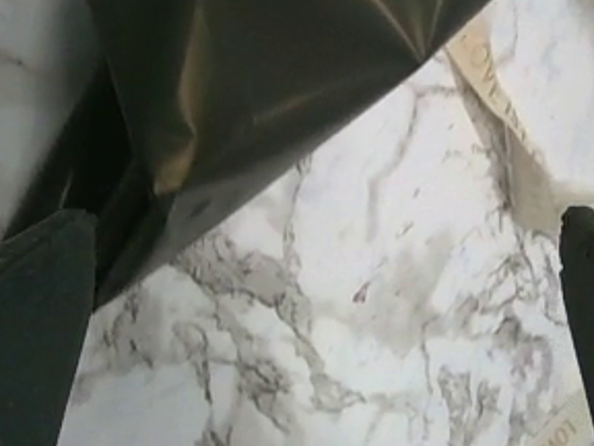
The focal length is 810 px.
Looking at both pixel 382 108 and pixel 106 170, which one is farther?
pixel 382 108

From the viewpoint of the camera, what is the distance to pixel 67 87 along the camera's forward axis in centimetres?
19.2

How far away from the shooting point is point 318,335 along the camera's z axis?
0.29m

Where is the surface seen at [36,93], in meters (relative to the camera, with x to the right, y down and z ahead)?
(-0.059, -0.030, 0.187)

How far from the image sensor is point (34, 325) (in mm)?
127

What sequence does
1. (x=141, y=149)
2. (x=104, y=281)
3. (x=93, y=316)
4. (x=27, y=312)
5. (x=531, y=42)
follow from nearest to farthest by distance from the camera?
(x=27, y=312) → (x=141, y=149) → (x=104, y=281) → (x=93, y=316) → (x=531, y=42)

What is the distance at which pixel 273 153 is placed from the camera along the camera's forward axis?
0.591 feet

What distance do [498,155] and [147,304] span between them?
0.573ft

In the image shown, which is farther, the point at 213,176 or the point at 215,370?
the point at 215,370

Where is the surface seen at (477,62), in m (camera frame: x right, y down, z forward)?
(0.070, -0.062, 0.307)

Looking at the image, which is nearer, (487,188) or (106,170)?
(106,170)

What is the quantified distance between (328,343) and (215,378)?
0.168ft

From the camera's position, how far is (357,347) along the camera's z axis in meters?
0.31

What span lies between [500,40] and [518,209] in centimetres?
8.7

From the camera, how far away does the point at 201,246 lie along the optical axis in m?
0.24

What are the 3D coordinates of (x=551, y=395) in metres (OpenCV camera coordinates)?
(0.143, 0.096, 0.457)

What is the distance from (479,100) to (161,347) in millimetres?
160

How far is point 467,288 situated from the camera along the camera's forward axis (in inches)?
13.98

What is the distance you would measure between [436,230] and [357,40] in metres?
0.15

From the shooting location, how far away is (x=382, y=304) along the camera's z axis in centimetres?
31.1

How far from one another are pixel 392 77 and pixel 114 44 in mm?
70

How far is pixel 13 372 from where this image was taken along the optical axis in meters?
0.12

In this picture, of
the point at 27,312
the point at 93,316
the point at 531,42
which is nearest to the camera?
the point at 27,312
